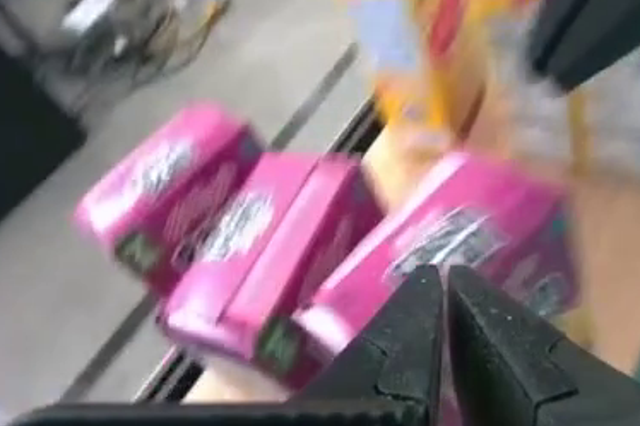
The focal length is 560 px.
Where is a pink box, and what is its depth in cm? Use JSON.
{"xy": [151, 209], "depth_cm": 20.2}
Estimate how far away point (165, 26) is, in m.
2.936
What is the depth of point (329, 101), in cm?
200.4
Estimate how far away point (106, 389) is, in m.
1.454
